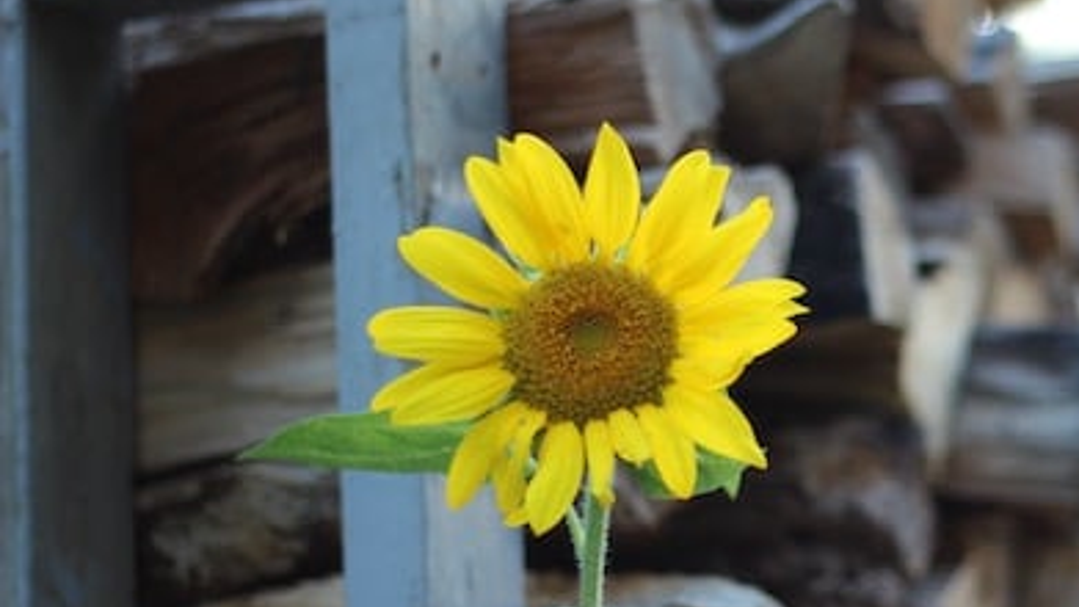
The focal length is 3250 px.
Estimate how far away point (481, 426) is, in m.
1.175
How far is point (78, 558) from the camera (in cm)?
150.0
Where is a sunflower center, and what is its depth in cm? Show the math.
Pixel: (591, 343)
Edge pixels: (506, 362), (677, 324)
Apparent size = √((677 − 506)² + (362 − 324)²) = 175 px
True size ≈ 6.3 cm
Distance = focal length × true size ÷ apparent size = 3250 × 6.3 ÷ 175 = 117.0 cm
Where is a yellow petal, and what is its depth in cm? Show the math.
Pixel: (442, 393)
Edge pixels: (371, 404), (514, 382)
Apparent size = √((514 − 371)² + (404 − 382)²) = 145 px
True size ≈ 5.2 cm
Distance = focal length × true size ÷ apparent size = 3250 × 5.2 ÷ 145 = 116.6 cm
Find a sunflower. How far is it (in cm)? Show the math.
Pixel: (583, 329)
Edge pixels: (401, 423), (765, 230)
Apparent size = √((765 − 401)² + (423 − 230)²) = 412 px
True size ≈ 14.9 cm
Distance = focal length × true size ÷ apparent size = 3250 × 14.9 ÷ 412 = 117.5 cm
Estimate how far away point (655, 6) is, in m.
1.481
